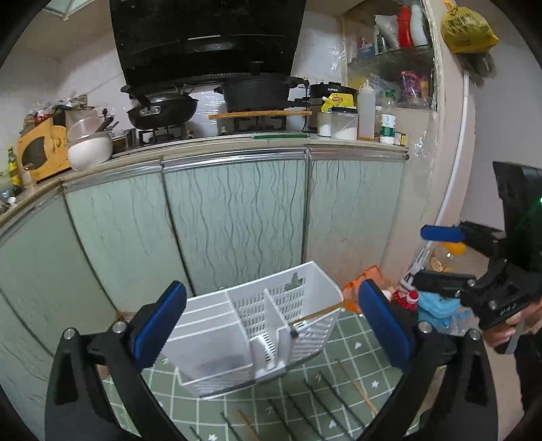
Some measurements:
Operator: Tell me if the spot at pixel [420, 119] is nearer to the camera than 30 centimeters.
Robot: nope
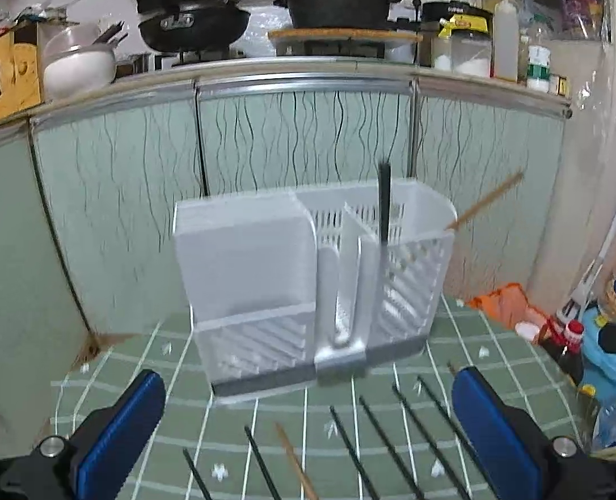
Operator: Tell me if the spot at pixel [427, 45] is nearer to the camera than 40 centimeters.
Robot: nope
